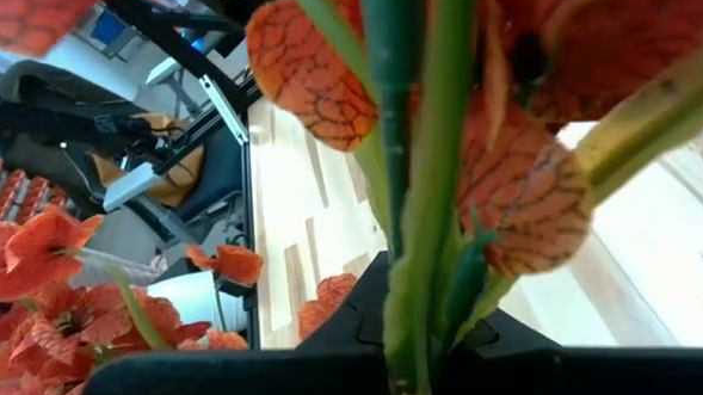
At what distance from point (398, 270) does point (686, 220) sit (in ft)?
1.139

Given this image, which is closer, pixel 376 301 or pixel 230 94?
pixel 376 301

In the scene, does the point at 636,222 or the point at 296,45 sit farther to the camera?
the point at 636,222

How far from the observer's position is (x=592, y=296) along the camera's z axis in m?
0.307

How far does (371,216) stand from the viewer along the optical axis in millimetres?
489

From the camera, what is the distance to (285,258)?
0.544m

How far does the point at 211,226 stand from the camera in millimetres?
1463

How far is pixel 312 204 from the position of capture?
22.31 inches

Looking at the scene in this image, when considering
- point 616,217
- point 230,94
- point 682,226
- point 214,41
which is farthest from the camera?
point 214,41

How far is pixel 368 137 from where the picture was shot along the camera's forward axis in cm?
6.4

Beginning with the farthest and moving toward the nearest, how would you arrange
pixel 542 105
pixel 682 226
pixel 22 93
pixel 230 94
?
pixel 22 93 → pixel 230 94 → pixel 682 226 → pixel 542 105

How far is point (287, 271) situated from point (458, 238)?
48.9 cm

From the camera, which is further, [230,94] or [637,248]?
[230,94]

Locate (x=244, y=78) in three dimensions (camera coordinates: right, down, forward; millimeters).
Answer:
(-245, -273, 893)

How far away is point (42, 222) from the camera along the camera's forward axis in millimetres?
111

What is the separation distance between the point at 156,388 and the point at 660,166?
409 mm

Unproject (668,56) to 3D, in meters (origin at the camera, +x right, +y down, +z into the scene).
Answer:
(0.041, -0.018, 0.048)

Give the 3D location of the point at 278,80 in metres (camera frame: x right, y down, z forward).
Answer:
(-0.012, -0.019, 0.064)

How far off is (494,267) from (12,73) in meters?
1.691

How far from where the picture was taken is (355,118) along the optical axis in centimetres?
6.3

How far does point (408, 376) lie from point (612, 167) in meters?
0.045

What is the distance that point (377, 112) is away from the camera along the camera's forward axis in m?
0.060
